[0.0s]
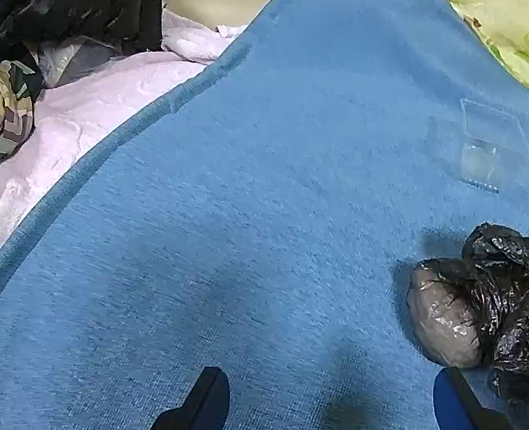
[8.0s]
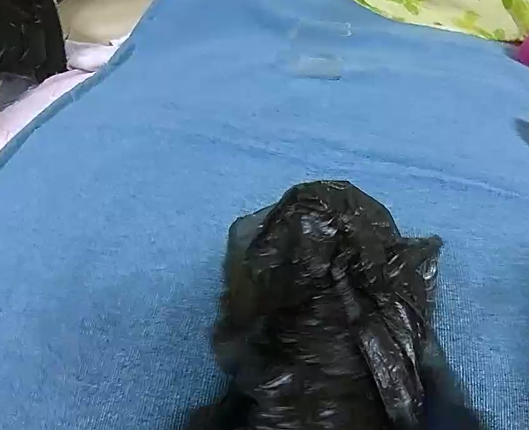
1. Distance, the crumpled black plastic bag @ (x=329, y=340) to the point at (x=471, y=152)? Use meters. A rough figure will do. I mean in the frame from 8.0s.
0.21 m
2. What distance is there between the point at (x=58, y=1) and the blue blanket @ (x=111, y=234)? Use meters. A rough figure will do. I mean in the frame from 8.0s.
Just about 0.74 m.
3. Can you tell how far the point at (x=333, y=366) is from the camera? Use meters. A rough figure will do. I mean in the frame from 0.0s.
About 0.17 m.
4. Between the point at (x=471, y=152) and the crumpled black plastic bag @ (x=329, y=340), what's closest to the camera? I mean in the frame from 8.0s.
The crumpled black plastic bag @ (x=329, y=340) is nearer.
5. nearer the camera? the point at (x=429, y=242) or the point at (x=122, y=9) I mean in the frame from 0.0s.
Looks like the point at (x=429, y=242).
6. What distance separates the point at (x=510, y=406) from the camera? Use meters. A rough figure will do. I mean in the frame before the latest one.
Roughly 0.15 m.
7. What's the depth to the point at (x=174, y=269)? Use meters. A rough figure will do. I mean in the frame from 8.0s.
About 0.18 m.
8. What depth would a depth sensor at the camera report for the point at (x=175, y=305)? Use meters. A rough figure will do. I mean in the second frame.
0.17 m from the camera.
